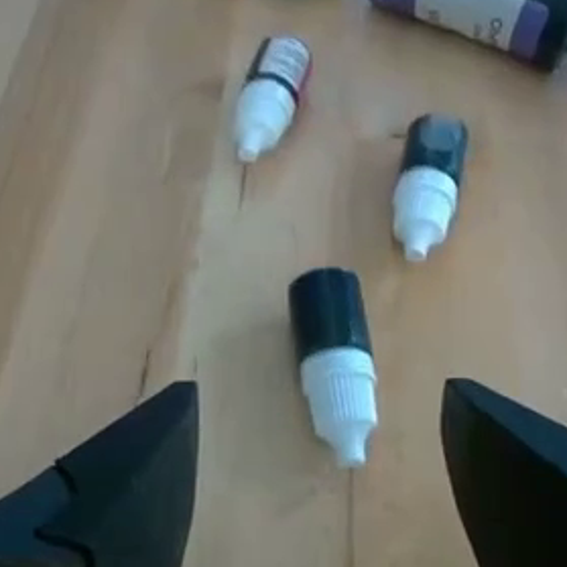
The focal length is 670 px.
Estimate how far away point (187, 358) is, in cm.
17.1
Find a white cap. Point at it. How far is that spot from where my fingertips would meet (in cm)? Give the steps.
Where the fingertips would meet: pixel (337, 416), depth ≈ 10.9 cm
White cap: pixel (338, 370), depth ≈ 15.3 cm
Forward = object depth - fingertip depth = 15.3 - 10.9 = 4.4 cm
Right of the fingertips ≈ 0.5 cm
Down from the fingertips ≈ -0.3 cm
Total distance = √(forward² + right² + down²) = √(4.4² + 0.5² + (-0.3)²) = 4.4 cm
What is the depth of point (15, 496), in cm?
6.8
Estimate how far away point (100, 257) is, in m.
0.188
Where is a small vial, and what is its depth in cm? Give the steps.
Pixel: (283, 61)
Edges: (242, 90), (296, 109)
Span in the image = √((296 - 242)² + (109 - 90)²) = 57 px
Actual span ≈ 1.8 cm
Depth = focal length · actual span / span in the image = 670 · 1.8 / 57 = 21.2 cm
